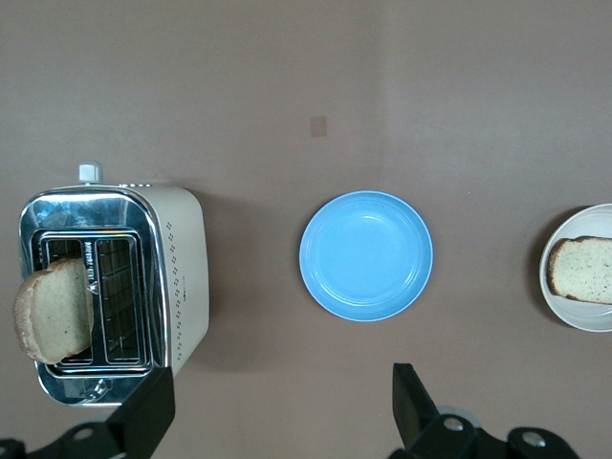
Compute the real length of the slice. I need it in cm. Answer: 10 cm
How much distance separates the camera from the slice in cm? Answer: 38 cm
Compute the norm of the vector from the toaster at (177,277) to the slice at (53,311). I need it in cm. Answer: 13 cm
